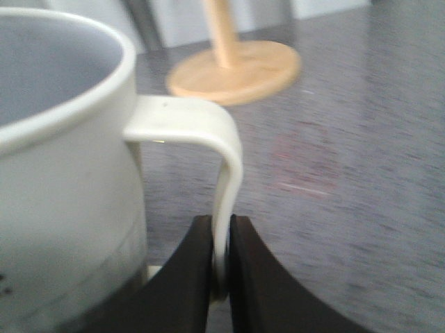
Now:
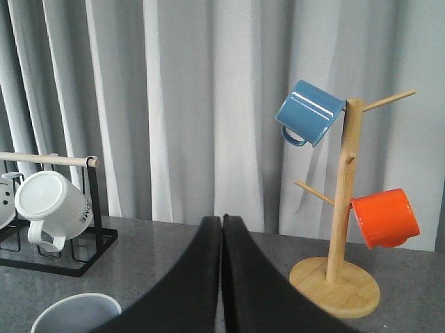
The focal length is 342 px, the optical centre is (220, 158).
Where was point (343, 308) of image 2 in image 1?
[246, 87]
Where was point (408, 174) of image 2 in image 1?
out of view
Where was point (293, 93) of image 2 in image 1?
out of view
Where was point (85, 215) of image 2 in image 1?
out of view
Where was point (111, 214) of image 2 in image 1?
out of view
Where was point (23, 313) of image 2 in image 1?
out of view
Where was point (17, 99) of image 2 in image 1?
out of view
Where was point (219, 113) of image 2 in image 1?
out of view
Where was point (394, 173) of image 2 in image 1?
out of view
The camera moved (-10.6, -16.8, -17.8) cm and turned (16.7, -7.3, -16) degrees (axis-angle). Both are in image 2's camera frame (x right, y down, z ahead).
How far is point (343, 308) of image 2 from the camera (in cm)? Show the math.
Same point in image 1: (246, 87)
Lens distortion: small
Without the rotation = (246, 87) rotated by (-16.7, 7.3, 16) degrees = (294, 202)
Shift in y = 202 - 308 = -106 px
Pixels from centre = 202 - 158 = 44 px
Depth = (focal length * move down - pixels from centre * move ahead) / shift = (342 * (-16.8) - 44 * (-17.8)) / (-106) = (-5745.6 - (-783.2)) / (-106) = -4962.4 / (-106) = 46.8 cm
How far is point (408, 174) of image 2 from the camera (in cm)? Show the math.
Same point in image 1: out of view, so can't triangulate
Depth ≈ 59.0 cm
